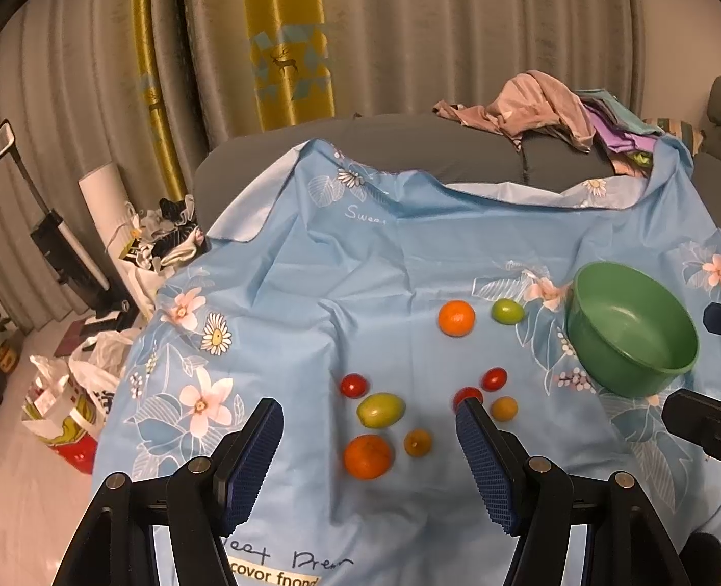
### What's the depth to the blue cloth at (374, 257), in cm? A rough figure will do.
around 48 cm

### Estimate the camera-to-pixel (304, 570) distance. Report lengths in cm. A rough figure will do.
around 18 cm

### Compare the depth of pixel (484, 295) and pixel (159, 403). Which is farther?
pixel (484, 295)

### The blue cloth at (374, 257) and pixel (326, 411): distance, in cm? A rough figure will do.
around 26 cm

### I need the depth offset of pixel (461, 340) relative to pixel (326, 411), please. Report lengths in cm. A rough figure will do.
around 9 cm

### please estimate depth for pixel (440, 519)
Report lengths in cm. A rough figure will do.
around 21 cm

